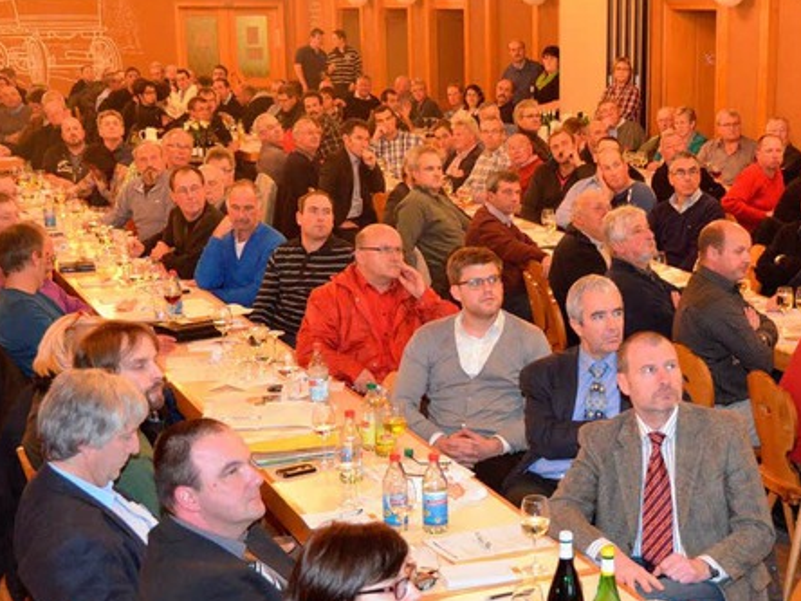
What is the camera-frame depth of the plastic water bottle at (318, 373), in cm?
560.2
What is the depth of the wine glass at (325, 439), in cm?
514.1
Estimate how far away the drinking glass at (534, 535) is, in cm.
389.1
